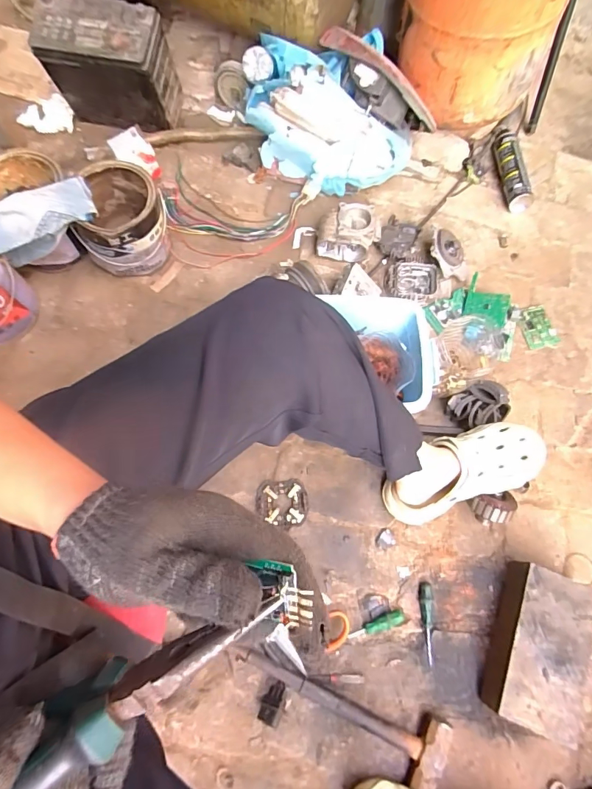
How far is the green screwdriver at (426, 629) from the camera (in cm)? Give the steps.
Edges: (428, 582), (428, 664)
True size across the line of sight ~ 13.3 cm
Size in pixels = 664 - 582 = 82 px
Focal length ~ 430 px
Distance from the camera = focal length * true size / size in pixels = 430 * 13.3 / 82 = 69.7 cm
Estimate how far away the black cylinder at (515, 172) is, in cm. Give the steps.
Edges: (501, 131), (522, 211)
True size across the line of sight ~ 19.1 cm
Size in pixels = sqrt((522 - 501)**2 + (211 - 131)**2) = 83 px
Distance from the camera = focal length * true size / size in pixels = 430 * 19.1 / 83 = 99.0 cm
